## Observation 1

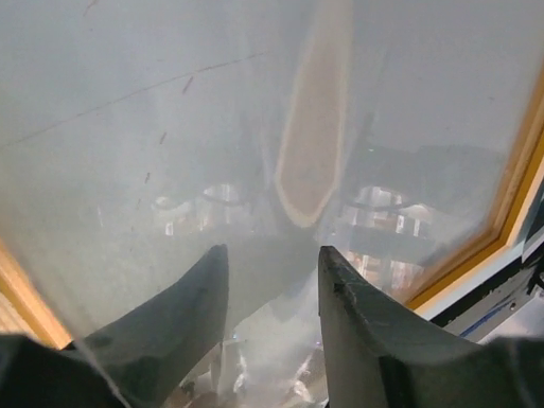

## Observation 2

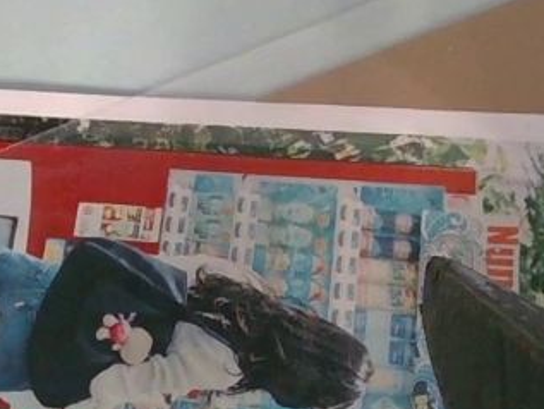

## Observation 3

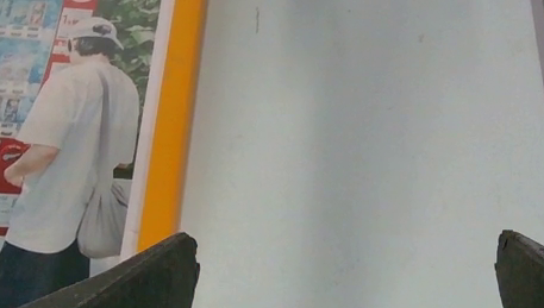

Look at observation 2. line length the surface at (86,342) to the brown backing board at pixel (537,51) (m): 0.263
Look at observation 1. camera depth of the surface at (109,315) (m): 0.185
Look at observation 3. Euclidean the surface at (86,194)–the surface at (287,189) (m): 0.141
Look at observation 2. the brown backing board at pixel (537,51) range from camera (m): 0.377
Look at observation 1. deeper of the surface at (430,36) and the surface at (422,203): surface at (422,203)
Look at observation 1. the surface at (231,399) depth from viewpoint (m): 0.288
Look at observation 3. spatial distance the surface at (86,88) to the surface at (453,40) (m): 0.297
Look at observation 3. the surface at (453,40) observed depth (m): 0.425
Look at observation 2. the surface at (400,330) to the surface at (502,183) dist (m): 0.085
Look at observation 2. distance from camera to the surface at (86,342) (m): 0.343
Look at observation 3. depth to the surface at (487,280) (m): 0.352
